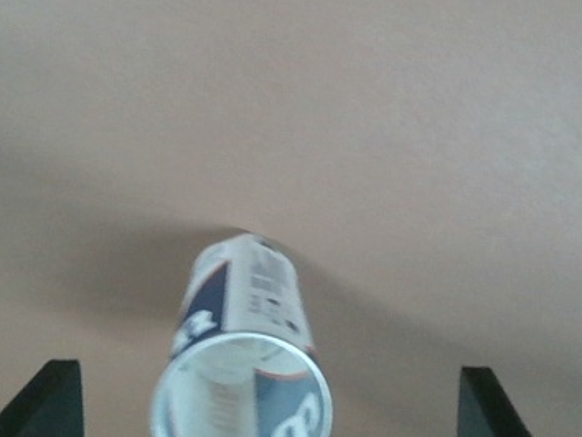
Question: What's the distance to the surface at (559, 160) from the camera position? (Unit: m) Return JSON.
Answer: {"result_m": 0.483}

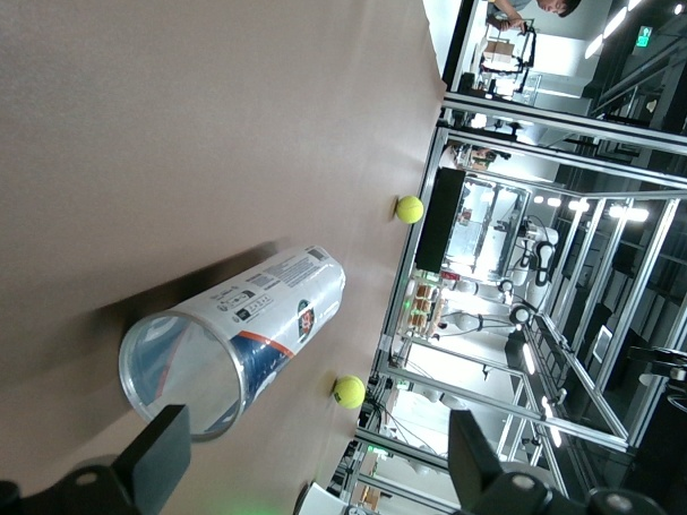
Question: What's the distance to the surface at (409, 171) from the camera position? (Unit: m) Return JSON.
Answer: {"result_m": 1.127}

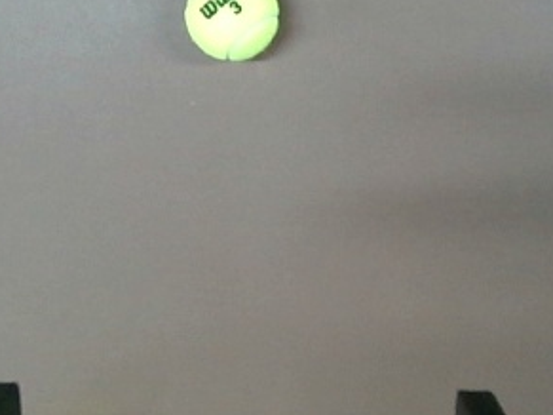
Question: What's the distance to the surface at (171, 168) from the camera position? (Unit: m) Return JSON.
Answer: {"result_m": 0.605}

